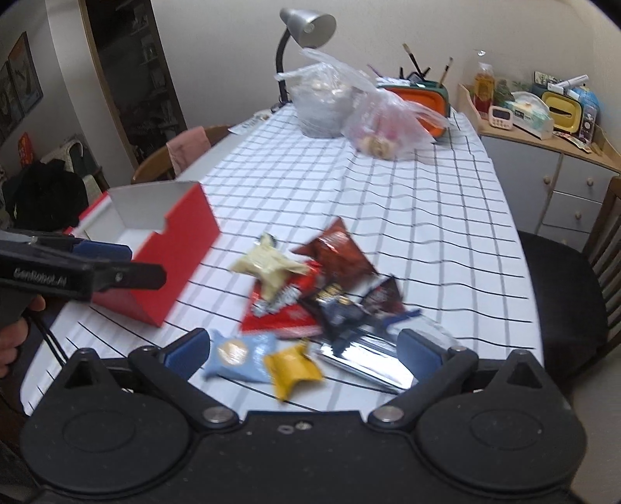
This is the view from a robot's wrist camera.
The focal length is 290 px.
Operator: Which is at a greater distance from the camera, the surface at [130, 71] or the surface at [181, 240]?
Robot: The surface at [130, 71]
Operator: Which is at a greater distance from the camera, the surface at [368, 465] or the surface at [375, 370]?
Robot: The surface at [375, 370]
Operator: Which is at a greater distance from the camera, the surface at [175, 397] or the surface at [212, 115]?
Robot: The surface at [212, 115]
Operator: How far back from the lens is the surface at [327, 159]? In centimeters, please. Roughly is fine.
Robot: 63 centimetres
